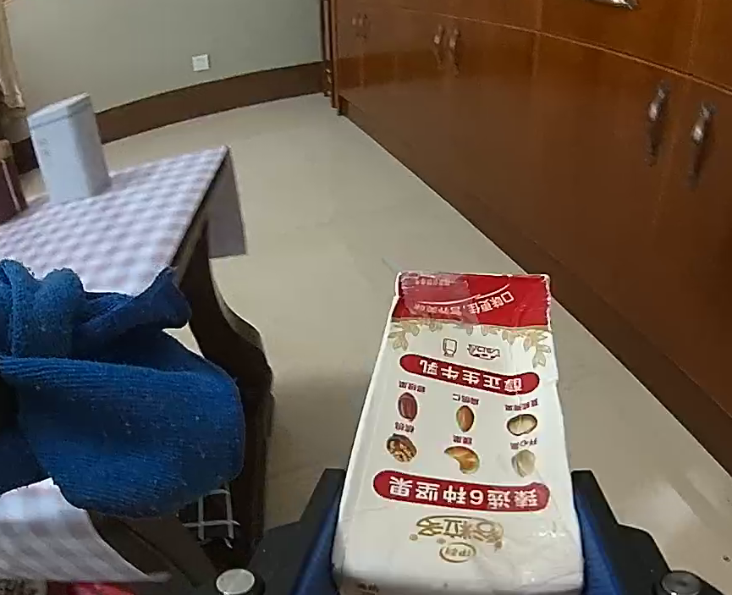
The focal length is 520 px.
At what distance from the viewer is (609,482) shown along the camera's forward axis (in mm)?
685

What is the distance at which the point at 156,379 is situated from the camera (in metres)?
0.143

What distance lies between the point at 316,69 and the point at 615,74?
2.285 meters

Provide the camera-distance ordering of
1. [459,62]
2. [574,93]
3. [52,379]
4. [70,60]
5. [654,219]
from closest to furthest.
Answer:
1. [52,379]
2. [654,219]
3. [574,93]
4. [459,62]
5. [70,60]

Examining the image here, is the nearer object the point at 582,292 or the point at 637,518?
the point at 637,518

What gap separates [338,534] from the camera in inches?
3.64

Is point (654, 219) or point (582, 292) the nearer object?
point (654, 219)

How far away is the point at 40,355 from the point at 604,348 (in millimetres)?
973

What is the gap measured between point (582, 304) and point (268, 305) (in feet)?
2.178

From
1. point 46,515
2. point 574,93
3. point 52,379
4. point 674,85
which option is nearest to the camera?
point 52,379

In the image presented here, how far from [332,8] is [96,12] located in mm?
1250

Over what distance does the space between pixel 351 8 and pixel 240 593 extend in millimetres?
2157

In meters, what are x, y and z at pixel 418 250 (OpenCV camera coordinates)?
(0.128, -0.115, 1.279)

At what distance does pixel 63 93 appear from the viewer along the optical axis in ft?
7.512

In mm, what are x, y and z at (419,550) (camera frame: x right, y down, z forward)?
(9, 47, 88)

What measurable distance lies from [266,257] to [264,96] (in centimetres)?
174.0

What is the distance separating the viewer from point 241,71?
257.4cm

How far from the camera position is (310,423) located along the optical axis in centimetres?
84.9

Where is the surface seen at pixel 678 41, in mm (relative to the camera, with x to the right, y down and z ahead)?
(412, -374, 565)

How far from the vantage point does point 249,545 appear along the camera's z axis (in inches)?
22.38

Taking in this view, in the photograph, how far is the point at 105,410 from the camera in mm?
133

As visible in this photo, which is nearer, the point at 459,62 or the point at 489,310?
the point at 489,310

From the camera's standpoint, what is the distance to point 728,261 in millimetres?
584
